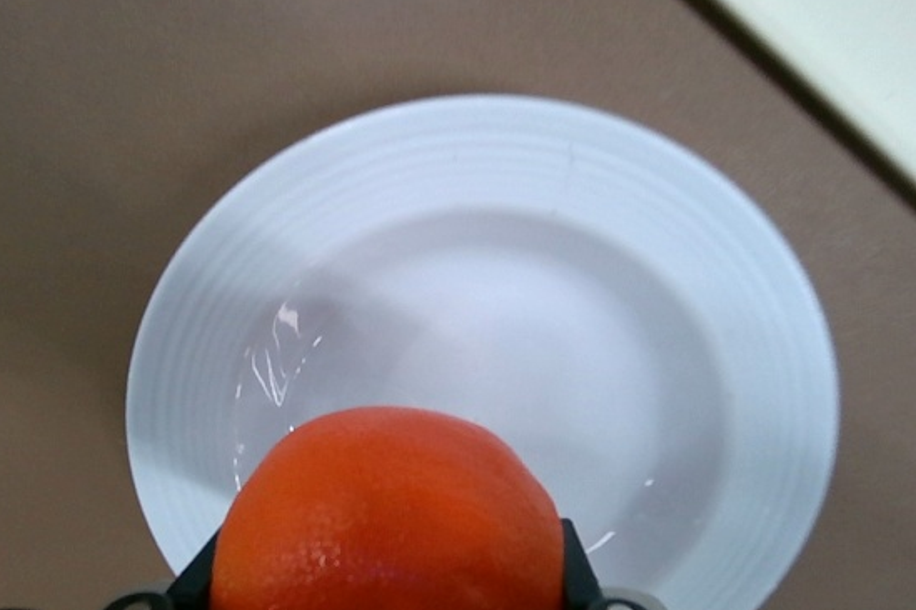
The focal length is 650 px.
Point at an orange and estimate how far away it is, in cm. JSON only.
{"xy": [389, 557], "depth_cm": 10.7}
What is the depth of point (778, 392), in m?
0.204
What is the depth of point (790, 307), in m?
0.192
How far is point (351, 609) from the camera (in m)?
0.105
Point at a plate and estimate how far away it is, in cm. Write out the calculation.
Pixel: (523, 265)
Edge pixels: (149, 308), (836, 396)
Size in the image = sqrt((836 - 149)^2 + (396 - 308)^2) = 693 px
Actual size: about 21.2 cm
Depth = focal length * actual size / size in the image = 650 * 21.2 / 693 = 19.9 cm
